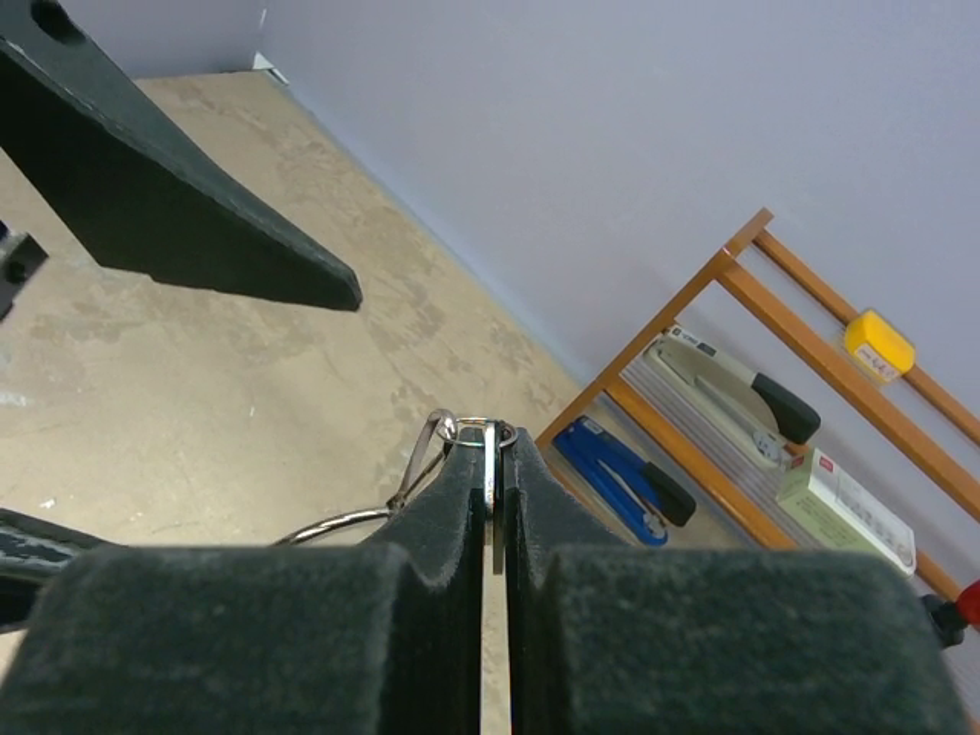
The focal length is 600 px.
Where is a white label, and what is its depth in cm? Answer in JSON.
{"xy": [876, 363], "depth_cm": 39.4}
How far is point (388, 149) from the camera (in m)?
0.78
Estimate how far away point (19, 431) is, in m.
0.42
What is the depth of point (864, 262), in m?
0.53
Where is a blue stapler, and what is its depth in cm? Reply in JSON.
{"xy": [645, 496], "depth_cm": 59.3}
